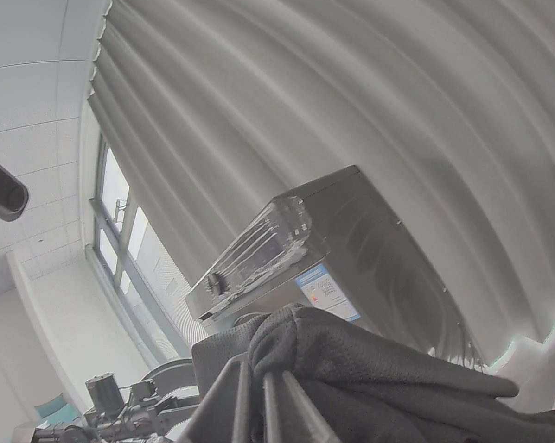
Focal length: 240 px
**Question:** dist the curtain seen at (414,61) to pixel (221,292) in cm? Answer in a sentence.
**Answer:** The distance separating the curtain seen at (414,61) and pixel (221,292) is roughly 81cm.

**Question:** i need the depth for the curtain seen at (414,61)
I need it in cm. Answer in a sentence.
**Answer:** The z-distance from the camera to the curtain seen at (414,61) is 56cm.

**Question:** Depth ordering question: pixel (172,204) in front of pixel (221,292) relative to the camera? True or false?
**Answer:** False

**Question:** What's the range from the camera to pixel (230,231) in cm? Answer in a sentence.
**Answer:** Pixel (230,231) appears at a camera distance of 113cm.

